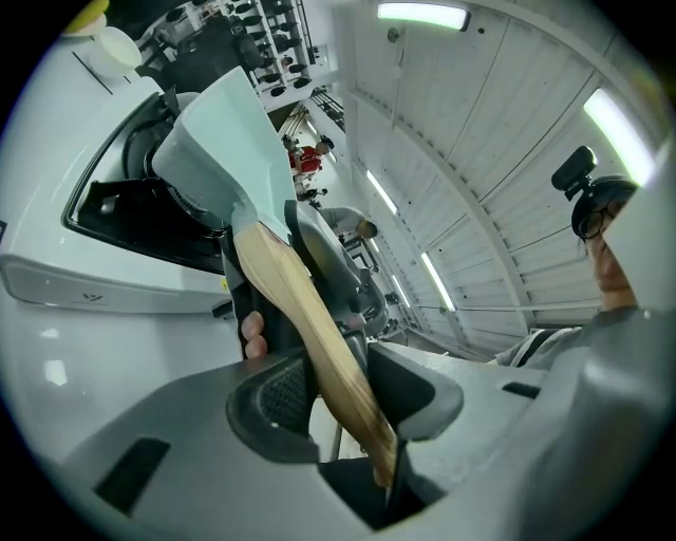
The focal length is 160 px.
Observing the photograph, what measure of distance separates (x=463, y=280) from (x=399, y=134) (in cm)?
276.6

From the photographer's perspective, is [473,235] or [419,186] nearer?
[473,235]

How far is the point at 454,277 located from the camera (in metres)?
2.77

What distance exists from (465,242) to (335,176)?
4.20 metres

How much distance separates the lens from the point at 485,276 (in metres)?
1.98

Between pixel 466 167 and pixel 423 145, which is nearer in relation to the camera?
pixel 466 167

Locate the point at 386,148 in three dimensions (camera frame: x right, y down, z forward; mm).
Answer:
(956, -2520, 2848)

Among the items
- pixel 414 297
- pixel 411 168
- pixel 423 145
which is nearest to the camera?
pixel 423 145

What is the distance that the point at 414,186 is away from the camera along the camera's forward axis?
2702 millimetres

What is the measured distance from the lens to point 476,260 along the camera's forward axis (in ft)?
6.72

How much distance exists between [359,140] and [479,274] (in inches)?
164.91

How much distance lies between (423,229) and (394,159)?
1.60m

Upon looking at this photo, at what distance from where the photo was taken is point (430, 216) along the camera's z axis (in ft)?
8.89

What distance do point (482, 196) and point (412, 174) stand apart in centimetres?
143.0

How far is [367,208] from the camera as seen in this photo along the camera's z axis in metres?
4.58

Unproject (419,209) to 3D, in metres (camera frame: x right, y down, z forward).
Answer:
(1.593, -1.173, 2.930)

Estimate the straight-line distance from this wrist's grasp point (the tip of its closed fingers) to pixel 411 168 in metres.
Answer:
3.30

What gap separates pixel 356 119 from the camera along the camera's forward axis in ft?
9.96

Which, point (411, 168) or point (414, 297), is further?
point (414, 297)

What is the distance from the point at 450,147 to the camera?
1528mm

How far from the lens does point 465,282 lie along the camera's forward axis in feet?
8.27

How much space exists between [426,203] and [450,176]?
3.122 feet

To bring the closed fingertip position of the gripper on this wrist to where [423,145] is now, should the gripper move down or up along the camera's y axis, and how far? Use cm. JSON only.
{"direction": "up", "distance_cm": 183.8}

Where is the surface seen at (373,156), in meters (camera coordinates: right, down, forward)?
(0.822, -2.794, 3.514)

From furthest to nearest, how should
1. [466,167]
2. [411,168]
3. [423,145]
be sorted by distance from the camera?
1. [411,168]
2. [423,145]
3. [466,167]

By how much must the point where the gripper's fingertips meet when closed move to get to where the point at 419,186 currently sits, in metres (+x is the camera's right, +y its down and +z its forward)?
(1.433, -1.538, 2.450)
